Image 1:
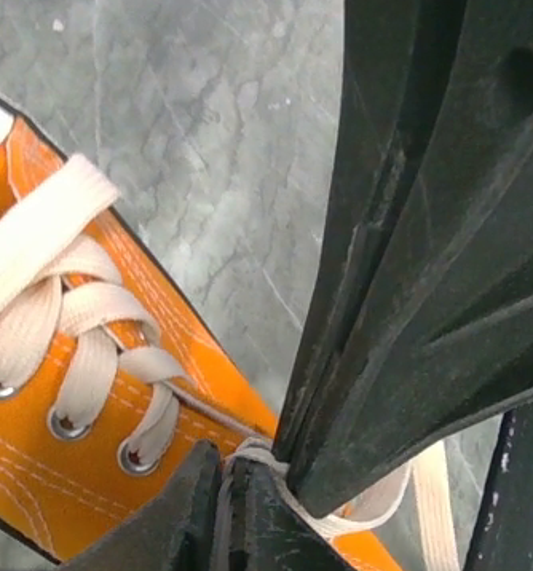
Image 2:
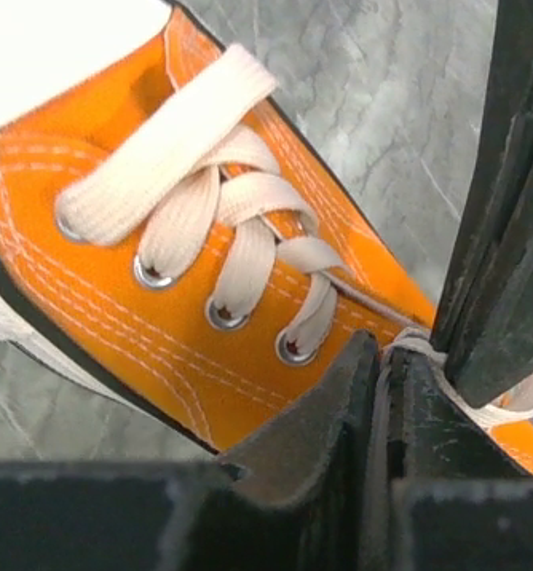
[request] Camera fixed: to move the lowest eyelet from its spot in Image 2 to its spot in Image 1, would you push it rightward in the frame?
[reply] No
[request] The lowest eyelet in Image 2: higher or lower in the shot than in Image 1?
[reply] Higher
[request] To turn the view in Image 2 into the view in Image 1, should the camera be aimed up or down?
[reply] Up
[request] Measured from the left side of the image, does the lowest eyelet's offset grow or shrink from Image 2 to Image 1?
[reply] Shrink
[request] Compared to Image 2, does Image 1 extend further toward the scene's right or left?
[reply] Right
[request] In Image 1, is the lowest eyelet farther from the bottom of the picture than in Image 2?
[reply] No
